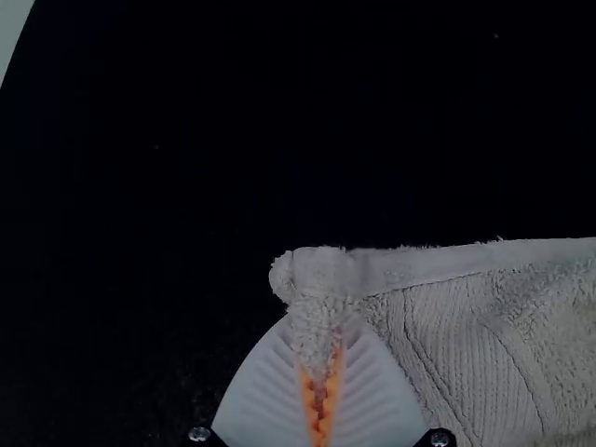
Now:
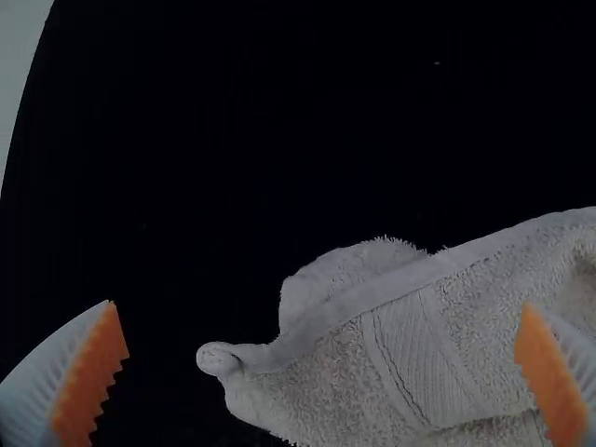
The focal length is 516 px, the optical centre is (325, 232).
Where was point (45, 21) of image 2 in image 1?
out of view
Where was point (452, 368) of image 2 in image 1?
[493, 368]
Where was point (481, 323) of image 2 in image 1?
[530, 325]
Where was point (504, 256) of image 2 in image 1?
[558, 259]
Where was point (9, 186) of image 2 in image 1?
[7, 90]
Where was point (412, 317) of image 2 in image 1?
[458, 306]
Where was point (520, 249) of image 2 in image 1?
[575, 254]
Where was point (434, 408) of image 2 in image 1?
[466, 407]
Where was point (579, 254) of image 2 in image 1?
out of view
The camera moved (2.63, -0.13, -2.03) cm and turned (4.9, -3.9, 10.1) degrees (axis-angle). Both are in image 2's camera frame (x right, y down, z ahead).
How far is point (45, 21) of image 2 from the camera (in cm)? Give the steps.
In image 1: out of view, so can't triangulate
Depth ≈ 40.9 cm
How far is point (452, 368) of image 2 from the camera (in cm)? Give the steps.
In image 1: (493, 368)
Lens distortion: too large to triangulate
Depth ≈ 15.4 cm
